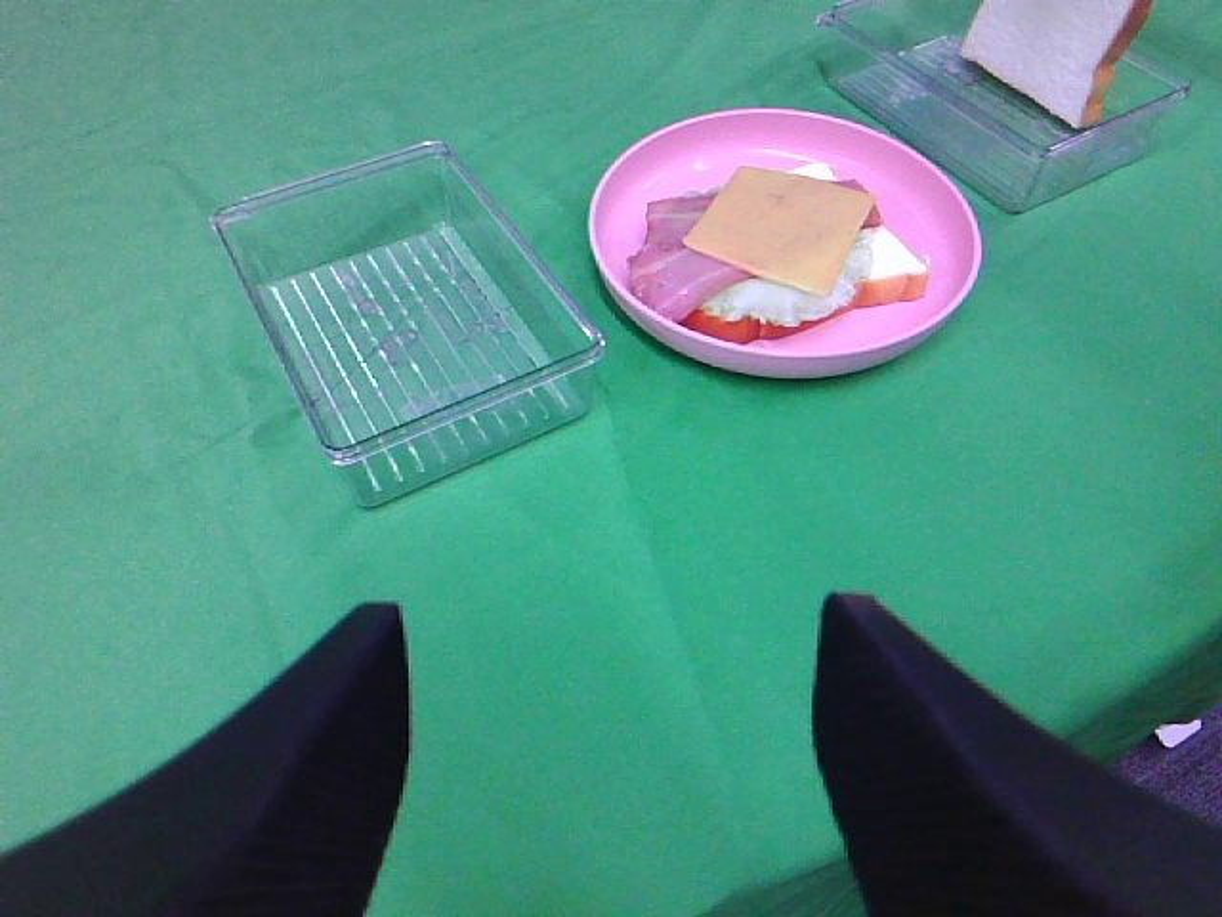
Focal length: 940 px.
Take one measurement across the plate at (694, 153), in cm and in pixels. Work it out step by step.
Real size ~ 20.7 cm
Edges: (590, 243), (980, 243)
Apparent size = 980 - 590 = 390 px
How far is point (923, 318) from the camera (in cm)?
49.0
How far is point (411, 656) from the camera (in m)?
0.383
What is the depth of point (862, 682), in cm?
10.3
